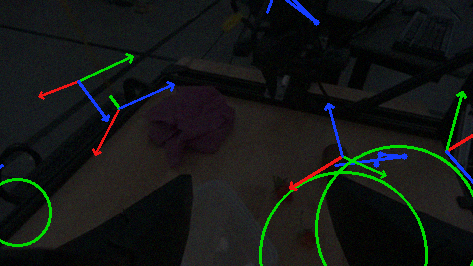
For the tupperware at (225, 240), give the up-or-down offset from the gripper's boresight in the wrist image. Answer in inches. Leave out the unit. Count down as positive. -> +9.9
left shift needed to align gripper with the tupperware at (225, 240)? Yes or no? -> Yes.
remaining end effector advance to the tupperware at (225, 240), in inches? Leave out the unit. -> 11.2
